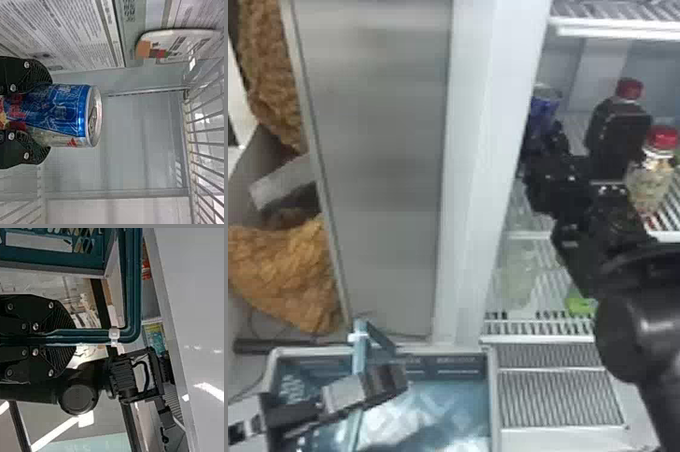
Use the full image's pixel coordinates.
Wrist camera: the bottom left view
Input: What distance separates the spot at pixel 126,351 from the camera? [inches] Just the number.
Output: 32.0
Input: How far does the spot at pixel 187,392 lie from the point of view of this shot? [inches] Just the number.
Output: 12.0
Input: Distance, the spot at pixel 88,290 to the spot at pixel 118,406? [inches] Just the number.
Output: 19.5
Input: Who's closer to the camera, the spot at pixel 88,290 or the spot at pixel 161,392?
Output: spot at pixel 161,392
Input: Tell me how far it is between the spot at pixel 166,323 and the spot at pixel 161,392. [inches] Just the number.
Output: 6.6
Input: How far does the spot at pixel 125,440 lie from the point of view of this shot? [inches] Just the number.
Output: 34.1
